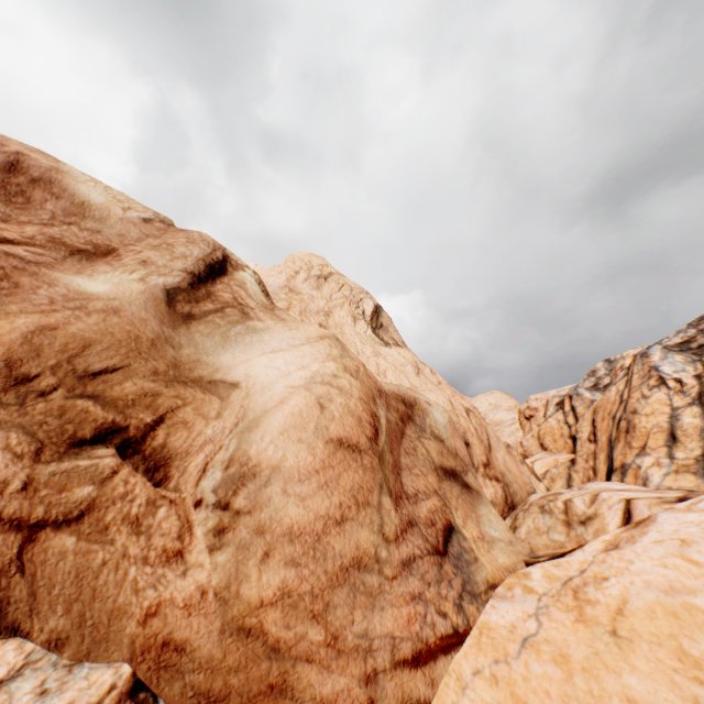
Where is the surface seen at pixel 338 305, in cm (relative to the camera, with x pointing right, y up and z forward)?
(-64, 218, 1644)

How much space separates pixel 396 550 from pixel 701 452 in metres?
16.7

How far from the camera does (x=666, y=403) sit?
17.4 m

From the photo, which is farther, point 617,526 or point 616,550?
point 617,526

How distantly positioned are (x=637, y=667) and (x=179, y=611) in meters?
6.20

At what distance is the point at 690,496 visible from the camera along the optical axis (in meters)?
7.48

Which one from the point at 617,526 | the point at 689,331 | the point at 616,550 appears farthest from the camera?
the point at 689,331

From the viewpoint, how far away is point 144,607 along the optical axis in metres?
4.85

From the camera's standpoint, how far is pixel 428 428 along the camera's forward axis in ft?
31.2

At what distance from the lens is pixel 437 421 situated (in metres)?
9.80

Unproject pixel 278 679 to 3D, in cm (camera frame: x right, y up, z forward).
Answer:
(-106, -475, 511)

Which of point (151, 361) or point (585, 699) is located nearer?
point (585, 699)

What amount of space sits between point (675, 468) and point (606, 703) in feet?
50.7

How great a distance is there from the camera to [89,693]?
4.28m

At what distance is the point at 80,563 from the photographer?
4.78 m

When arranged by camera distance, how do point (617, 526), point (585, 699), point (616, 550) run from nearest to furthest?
point (585, 699) < point (616, 550) < point (617, 526)

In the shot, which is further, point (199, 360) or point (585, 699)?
point (199, 360)

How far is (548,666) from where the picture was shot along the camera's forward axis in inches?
205

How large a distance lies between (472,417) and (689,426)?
1077 cm

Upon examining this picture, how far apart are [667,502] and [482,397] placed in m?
54.9

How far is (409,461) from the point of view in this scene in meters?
8.29

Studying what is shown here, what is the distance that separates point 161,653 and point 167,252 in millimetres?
7556

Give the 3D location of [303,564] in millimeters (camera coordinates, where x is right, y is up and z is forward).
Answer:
(-761, -3309, 5473)
